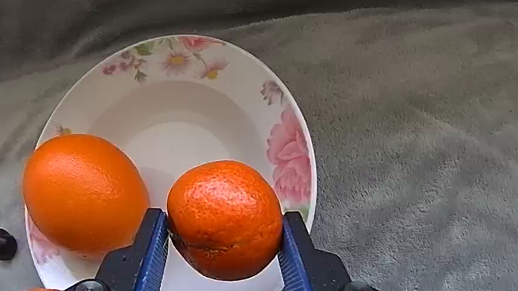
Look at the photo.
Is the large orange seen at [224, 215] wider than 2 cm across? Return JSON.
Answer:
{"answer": true}
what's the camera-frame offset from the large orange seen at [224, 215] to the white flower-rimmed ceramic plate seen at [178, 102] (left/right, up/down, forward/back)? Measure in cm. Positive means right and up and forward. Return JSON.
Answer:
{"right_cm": -2.6, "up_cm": 4.0, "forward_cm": 12.1}
